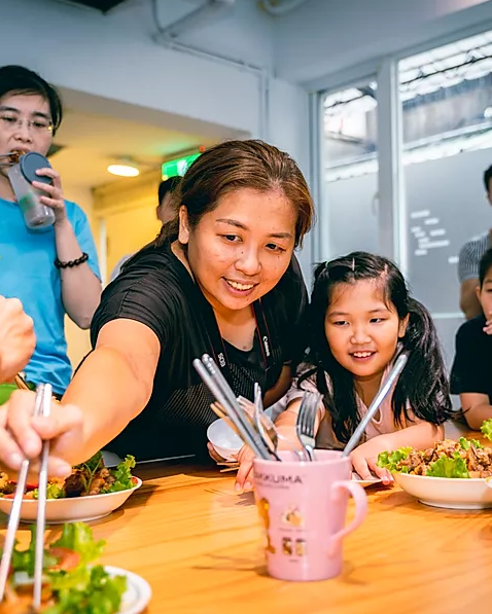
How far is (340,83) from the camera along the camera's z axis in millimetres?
3749

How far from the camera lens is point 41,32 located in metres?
2.84

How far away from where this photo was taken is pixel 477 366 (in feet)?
7.03

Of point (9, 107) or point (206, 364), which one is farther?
point (9, 107)

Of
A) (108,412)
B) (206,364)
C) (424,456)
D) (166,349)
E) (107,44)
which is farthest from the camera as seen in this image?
(107,44)

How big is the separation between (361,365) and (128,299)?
0.61m

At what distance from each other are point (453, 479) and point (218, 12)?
2705 millimetres

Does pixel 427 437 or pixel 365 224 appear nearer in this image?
pixel 427 437

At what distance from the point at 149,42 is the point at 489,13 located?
59.3 inches

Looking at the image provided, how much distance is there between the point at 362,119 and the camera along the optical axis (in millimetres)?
3778

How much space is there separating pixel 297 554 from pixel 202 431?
756mm

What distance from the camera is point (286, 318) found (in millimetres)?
1510

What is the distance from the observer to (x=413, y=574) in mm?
651

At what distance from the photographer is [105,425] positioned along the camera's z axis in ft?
2.63

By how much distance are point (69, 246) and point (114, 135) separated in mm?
2433

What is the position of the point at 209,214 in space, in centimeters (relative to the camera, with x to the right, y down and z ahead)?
(-7, -17, 125)

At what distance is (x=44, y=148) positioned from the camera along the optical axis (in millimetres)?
2146

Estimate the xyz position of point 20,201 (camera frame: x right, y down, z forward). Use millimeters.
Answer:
(-631, -296, 1951)

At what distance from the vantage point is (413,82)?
3.52 meters

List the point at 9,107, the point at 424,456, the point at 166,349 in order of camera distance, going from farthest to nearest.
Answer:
1. the point at 9,107
2. the point at 166,349
3. the point at 424,456

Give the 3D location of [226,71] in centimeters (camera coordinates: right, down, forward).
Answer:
(-10, -119, 353)

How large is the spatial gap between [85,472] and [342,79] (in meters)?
3.23

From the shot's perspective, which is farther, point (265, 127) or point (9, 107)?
point (265, 127)
